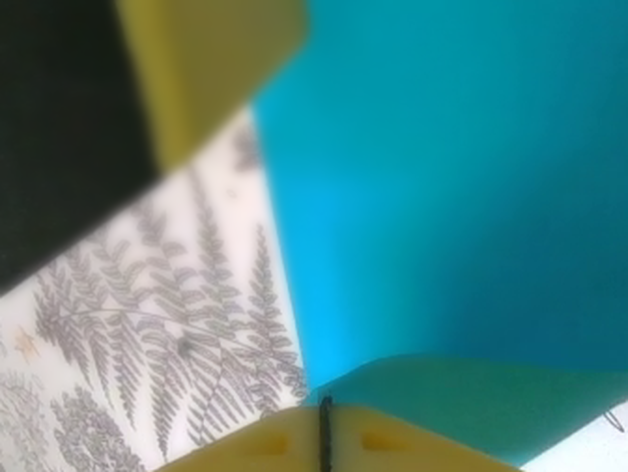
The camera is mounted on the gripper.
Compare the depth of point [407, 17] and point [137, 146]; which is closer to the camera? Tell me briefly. Looks like point [137, 146].
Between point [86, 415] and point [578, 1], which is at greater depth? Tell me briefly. Point [86, 415] sits farther back.
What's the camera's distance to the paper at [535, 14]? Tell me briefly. The depth is 3.8 inches.
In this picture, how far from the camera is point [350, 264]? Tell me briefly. It's 5.5 inches away.
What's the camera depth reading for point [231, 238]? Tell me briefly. Close to 6.6 inches.
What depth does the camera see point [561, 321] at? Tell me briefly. The camera is 4.3 inches from point [561, 321].
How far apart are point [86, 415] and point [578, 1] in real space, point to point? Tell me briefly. Approximately 9.3 inches.
